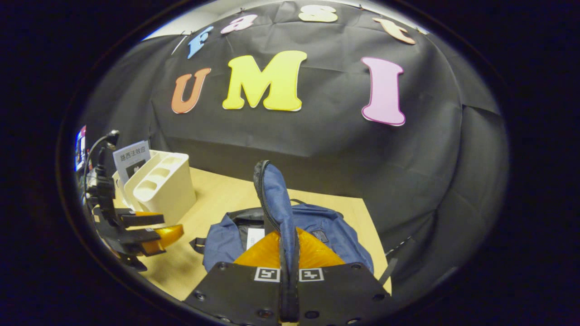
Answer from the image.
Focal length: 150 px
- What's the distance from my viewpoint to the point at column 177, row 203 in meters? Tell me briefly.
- I'd estimate 0.368 m.
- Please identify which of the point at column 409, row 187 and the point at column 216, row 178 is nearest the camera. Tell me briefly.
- The nearer one is the point at column 409, row 187.
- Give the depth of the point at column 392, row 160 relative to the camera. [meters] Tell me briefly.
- Depth: 0.451 m.
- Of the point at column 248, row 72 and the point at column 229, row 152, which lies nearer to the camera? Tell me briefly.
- The point at column 248, row 72, I think.
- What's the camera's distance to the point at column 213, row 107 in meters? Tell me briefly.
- 0.551 m.
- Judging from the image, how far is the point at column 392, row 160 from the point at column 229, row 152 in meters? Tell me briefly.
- Around 0.680 m, point to point.
